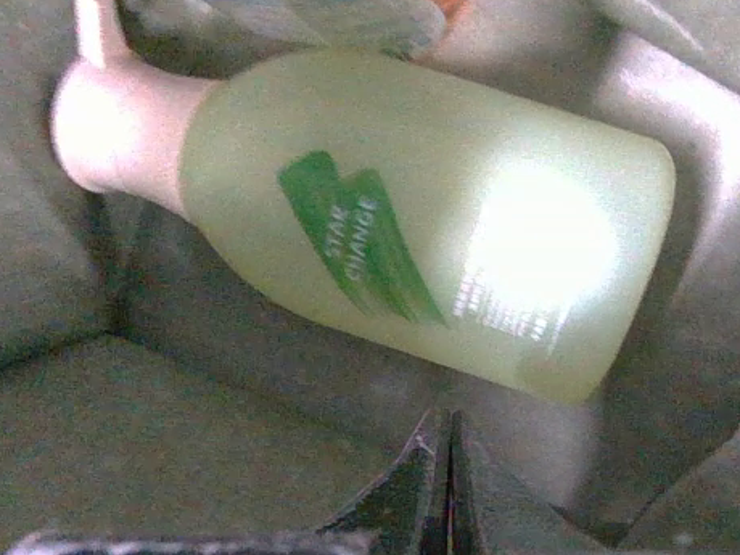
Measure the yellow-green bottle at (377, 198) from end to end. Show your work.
Actual size ~ 18.2 cm
Endpoints: (56, 97), (645, 283)
Size in pixels = sqrt((645 - 56)**2 + (283 - 97)**2) = 618 px
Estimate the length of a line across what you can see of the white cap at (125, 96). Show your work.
Actual size ~ 3.9 cm
Endpoints: (62, 81), (193, 113)
Size in pixels = sqrt((193 - 62)**2 + (113 - 81)**2) = 135 px
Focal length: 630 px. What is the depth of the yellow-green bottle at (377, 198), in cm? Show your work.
Depth = focal length * actual size / size in pixels = 630 * 18.2 / 618 = 18.6 cm
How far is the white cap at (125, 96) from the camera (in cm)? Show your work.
Depth = focal length * actual size / size in pixels = 630 * 3.9 / 135 = 18.2 cm
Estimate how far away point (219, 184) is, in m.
0.19
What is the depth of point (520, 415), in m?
0.24
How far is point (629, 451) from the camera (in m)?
0.24
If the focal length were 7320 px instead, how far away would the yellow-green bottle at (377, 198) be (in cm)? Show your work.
Depth = focal length * actual size / size in pixels = 7320 * 18.2 / 618 = 215.6 cm
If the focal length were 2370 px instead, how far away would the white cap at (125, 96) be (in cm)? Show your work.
Depth = focal length * actual size / size in pixels = 2370 * 3.9 / 135 = 68.5 cm
